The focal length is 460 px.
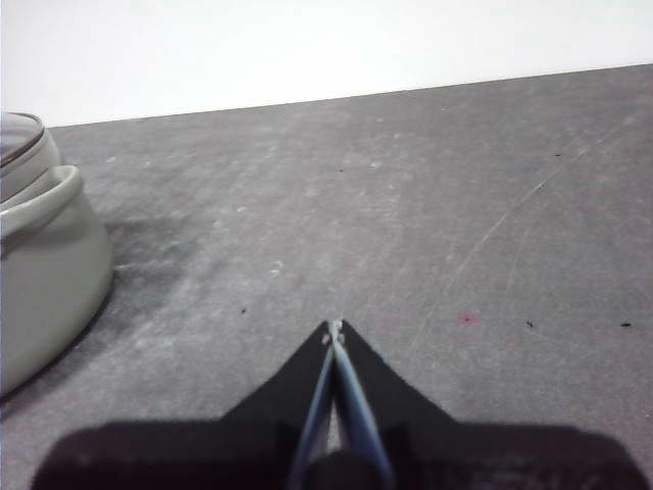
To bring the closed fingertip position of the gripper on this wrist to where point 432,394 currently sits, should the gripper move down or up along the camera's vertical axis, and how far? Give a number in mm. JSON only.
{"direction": "down", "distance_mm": 57}

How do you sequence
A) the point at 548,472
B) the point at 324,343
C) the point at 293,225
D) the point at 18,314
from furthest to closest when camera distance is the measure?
the point at 293,225 > the point at 18,314 > the point at 324,343 > the point at 548,472

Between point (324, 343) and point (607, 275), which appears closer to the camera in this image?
point (324, 343)

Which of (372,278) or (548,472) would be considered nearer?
(548,472)

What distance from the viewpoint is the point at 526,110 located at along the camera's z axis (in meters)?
0.579

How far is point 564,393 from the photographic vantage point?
0.241 m

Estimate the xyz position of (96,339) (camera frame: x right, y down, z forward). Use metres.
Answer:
(-0.175, 0.070, 0.339)

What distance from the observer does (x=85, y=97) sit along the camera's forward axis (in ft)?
2.841

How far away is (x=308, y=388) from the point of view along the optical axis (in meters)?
0.089

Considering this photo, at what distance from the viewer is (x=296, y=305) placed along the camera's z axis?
0.335m

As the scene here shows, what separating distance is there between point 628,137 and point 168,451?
21.28 inches

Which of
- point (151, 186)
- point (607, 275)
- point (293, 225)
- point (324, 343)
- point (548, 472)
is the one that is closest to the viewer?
point (548, 472)

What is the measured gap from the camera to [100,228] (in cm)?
37.2

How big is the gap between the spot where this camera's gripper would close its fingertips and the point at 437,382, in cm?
14.8

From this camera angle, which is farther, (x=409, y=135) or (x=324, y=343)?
(x=409, y=135)

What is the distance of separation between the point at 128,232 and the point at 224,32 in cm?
43.1

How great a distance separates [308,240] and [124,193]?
287 mm

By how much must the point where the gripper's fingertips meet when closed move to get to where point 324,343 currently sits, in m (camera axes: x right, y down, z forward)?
(-0.002, -0.002, -0.024)

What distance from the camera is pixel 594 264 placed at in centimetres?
31.8

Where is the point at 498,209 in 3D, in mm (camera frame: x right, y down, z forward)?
(141, -29, 397)

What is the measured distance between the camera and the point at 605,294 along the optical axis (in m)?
0.293

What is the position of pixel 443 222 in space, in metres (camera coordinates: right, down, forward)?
(0.094, -0.019, 0.396)

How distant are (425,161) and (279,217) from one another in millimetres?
175

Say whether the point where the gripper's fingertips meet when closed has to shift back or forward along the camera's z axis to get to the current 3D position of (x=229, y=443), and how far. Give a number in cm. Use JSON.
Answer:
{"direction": "back", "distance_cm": 8.0}

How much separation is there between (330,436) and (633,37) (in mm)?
705

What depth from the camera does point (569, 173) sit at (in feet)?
1.405

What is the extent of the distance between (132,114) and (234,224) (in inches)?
21.62
